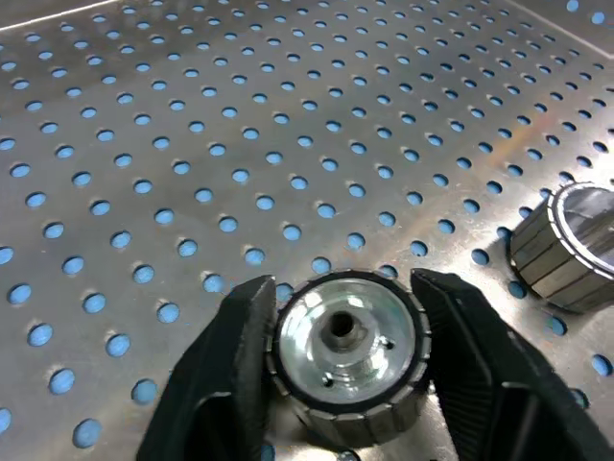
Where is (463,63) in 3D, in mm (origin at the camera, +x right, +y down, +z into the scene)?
(86, -93, 206)

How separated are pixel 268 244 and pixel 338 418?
0.07m

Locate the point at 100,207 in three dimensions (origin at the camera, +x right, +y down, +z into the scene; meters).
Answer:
(-0.075, -0.009, 0.137)

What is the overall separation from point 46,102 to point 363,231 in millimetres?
143

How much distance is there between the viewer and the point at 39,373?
0.10 metres

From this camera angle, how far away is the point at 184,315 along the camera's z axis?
118mm

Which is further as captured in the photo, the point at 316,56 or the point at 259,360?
the point at 316,56

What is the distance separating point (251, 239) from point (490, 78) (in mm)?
161

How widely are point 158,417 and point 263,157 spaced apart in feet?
0.36

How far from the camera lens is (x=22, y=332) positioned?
0.11 meters

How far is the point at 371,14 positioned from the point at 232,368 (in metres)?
0.22

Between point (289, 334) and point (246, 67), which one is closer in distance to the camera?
point (289, 334)

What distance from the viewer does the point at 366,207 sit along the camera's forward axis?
14.7 cm

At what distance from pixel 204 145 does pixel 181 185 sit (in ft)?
0.07

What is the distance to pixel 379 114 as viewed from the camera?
0.578 feet

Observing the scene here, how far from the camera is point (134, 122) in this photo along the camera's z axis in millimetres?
157

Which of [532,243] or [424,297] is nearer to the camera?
[424,297]

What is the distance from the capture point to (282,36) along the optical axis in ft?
0.65

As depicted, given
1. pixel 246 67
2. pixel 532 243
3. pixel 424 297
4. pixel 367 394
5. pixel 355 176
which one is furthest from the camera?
pixel 246 67

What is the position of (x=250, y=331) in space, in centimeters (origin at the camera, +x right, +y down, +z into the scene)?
(-1.2, 2.2, 8.4)

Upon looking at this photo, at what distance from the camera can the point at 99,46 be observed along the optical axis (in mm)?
180

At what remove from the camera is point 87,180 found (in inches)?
5.59

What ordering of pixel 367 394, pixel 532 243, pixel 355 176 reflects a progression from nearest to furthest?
pixel 367 394
pixel 532 243
pixel 355 176
